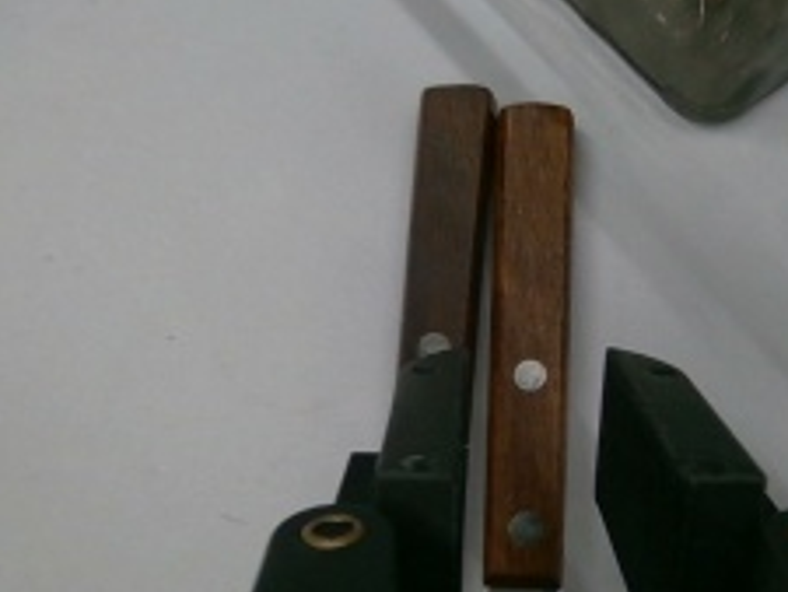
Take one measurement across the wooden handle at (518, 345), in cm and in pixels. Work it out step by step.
Actual size ~ 1.3 cm
Endpoints: (490, 345), (563, 347)
Size in the image = sqrt((563 - 490)**2 + (347 - 345)**2) = 73 px
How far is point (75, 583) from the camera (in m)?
0.138
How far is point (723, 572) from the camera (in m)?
0.070
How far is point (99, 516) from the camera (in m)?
0.142
